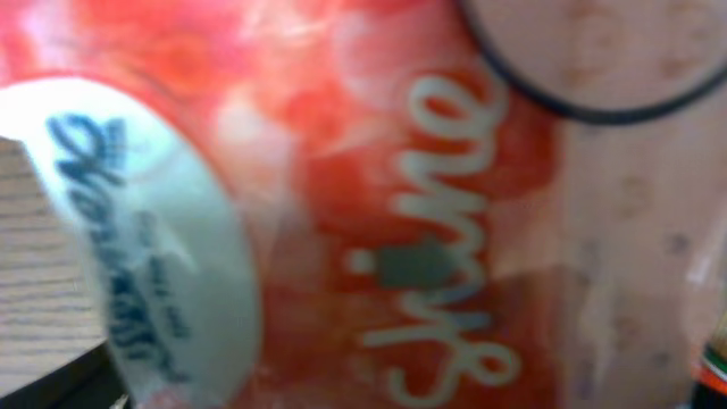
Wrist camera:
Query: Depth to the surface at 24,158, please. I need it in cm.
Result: 9.3 cm.
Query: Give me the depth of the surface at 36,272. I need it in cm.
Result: 10.7 cm.
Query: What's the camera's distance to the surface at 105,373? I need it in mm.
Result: 61 mm.
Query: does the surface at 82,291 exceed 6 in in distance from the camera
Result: No.
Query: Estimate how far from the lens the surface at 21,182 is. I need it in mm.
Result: 96 mm.
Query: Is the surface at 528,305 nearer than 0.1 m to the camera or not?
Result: Yes.
